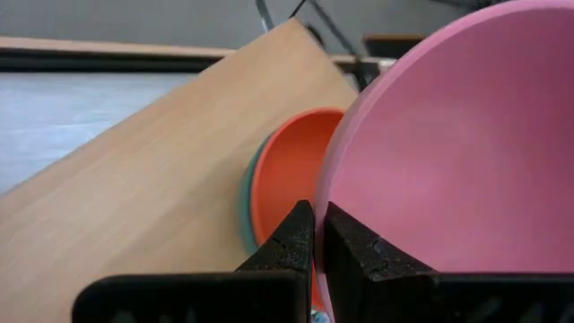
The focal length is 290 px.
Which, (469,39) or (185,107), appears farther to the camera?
(185,107)

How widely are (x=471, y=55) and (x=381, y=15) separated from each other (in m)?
2.569

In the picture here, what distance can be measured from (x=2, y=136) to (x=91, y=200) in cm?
18.4

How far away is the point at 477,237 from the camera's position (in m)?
0.138

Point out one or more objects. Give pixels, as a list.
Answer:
- orange bowl (285, 183)

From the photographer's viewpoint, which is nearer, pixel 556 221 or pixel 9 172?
pixel 556 221

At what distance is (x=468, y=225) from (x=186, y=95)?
0.247 m

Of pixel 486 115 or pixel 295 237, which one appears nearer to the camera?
pixel 295 237

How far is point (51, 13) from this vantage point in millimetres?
1117

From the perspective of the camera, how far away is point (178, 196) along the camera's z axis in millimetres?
245

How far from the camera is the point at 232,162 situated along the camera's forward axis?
0.922ft

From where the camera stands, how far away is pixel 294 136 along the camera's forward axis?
247mm

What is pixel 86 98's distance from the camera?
351mm

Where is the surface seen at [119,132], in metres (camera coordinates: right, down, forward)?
(-0.137, -0.026, 0.233)

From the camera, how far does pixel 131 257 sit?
21.5 cm

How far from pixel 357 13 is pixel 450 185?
90.93 inches

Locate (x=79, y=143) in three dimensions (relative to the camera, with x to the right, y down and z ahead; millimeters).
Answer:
(-244, -25, 334)

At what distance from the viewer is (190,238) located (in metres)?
0.240
